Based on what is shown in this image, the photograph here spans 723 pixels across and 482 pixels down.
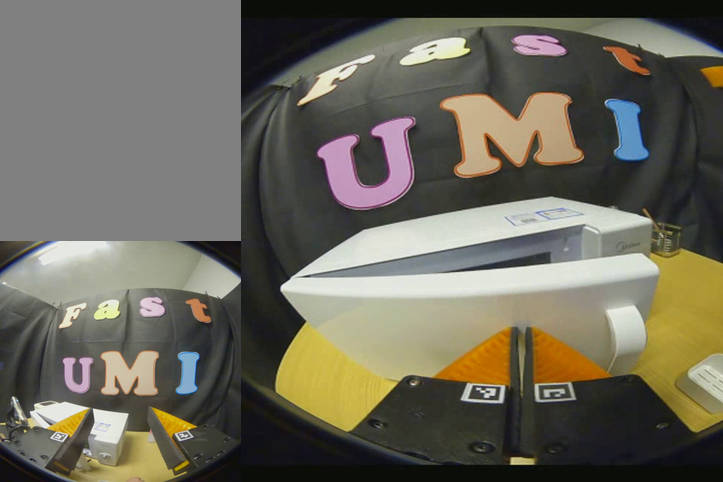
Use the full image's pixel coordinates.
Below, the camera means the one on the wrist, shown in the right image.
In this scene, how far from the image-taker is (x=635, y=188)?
1.929 feet

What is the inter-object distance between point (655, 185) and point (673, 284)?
402mm

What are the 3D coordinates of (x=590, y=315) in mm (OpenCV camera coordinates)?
(68, 55, 132)

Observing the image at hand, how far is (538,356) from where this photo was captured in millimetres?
98

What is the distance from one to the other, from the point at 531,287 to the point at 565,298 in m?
0.023

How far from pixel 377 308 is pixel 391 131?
0.524m

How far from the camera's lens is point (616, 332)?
0.120 metres

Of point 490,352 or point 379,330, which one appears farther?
point 379,330

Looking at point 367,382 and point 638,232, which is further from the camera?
point 367,382

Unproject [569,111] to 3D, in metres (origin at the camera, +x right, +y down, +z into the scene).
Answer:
(0.224, -0.412, 0.522)

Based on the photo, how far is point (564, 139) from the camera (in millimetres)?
545

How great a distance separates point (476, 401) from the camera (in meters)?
0.061

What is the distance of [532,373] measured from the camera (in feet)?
0.263

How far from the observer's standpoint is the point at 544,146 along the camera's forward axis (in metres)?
0.548

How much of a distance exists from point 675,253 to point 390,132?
0.830 metres

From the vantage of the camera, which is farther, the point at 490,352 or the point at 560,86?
the point at 560,86

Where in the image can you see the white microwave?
(462, 234)

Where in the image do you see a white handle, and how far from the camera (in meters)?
(628, 330), 0.118 meters

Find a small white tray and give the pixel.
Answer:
(721, 383)

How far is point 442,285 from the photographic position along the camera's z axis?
138 mm
